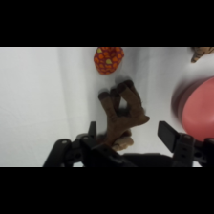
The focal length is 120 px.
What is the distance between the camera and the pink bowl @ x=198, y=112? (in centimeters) 32.7 centimeters
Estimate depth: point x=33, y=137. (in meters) 0.389 meters
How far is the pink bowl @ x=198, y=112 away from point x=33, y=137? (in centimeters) 51.6 centimeters
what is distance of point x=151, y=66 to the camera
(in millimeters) 303 millimeters
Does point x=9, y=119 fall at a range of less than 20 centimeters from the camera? nope
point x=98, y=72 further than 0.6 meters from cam nope
